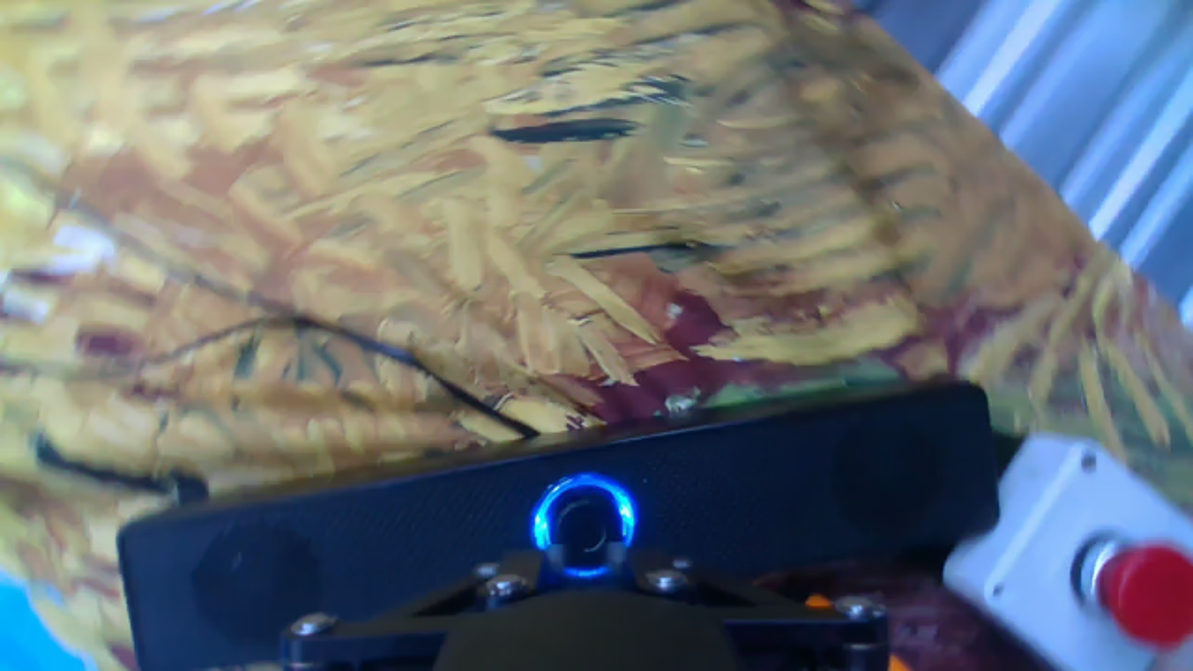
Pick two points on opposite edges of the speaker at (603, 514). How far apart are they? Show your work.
True size: about 29.7 cm
Edge pixels: (128, 596), (991, 449)
Apparent size = sqrt((991 - 128)^2 + (596 - 449)^2) = 875 px
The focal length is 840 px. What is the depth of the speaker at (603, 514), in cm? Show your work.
Distance from the camera = focal length * true size / apparent size = 840 * 29.7 / 875 = 28.5 cm
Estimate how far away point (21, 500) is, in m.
0.33
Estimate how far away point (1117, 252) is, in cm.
39.6
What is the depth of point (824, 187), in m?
0.38
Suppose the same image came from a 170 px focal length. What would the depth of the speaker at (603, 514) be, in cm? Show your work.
Distance from the camera = focal length * true size / apparent size = 170 * 29.7 / 875 = 5.8 cm
